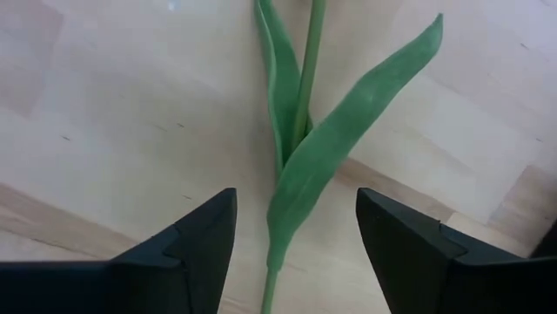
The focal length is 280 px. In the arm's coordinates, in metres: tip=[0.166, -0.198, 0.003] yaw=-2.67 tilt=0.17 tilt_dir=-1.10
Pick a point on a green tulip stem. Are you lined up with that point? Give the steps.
Green tulip stem: at (305, 96)
Going straight down, the gripper lands at: (303, 202)
Error right in the image ≈ 0.000 m
Error up in the image ≈ 0.040 m
Image right, in the arm's axes = (cos(yaw), sin(yaw)) = (cos(-2.67), sin(-2.67)) = (-0.891, -0.454)
Image up, in the arm's axes = (-sin(yaw), cos(yaw)) = (0.454, -0.891)
Move = error right × image right + error up × image up = 0.000 × (-0.891, -0.454) + 0.040 × (0.454, -0.891) = (0.018, -0.036) m
New position = tip + move = (0.166, -0.198) + (0.018, -0.036) = (0.184, -0.234) m
Length of the move = √(0.018² + (-0.036)²) = 0.040 m
Lined up (within 0.02 m)? 0.040 ≥ 0.02, so no
